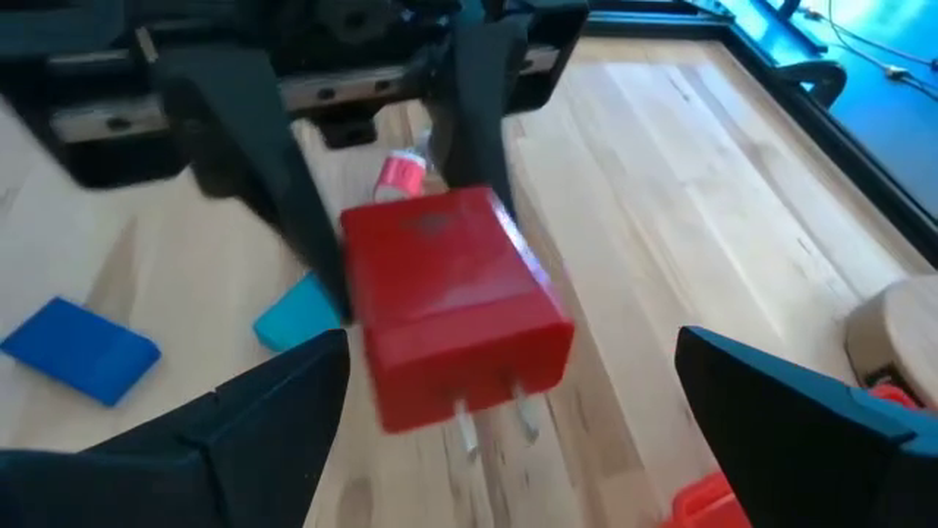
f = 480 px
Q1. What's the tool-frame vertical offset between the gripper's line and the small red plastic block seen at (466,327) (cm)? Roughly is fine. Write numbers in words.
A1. one centimetre up

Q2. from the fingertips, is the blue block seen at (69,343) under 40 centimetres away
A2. yes

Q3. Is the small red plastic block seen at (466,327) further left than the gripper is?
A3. yes

